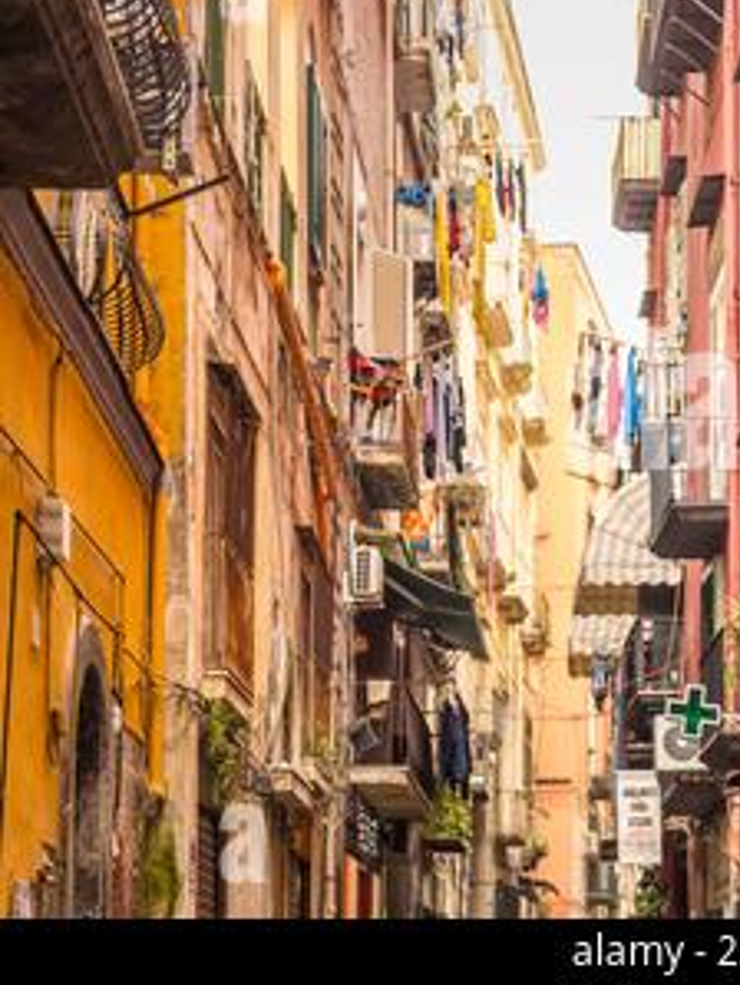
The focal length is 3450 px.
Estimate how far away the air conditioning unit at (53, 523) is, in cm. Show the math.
Opposite edges: (55, 493), (55, 558)
Actual span ~ 24.5 cm
Span in the image = 558 - 493 = 65 px
Depth = focal length * actual span / span in the image = 3450 * 24.5 / 65 = 1300.4 cm
